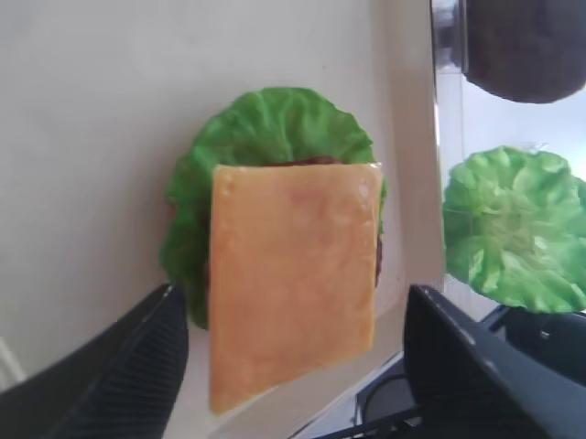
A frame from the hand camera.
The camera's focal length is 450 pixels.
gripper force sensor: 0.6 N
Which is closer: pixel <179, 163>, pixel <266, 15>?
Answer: pixel <179, 163>
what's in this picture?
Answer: a wrist camera view of a flat orange slice lying over a ruffled green leafy piece on a pale surface, with another green leafy piece off to the right and dark gripper fingers at the bottom.
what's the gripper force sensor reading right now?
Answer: the gripper force sensor reads 0.6 N.
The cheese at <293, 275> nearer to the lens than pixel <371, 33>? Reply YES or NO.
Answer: YES
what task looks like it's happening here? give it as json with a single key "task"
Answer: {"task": "stacking toy-like sandwich or burger ingredients with a gripper"}
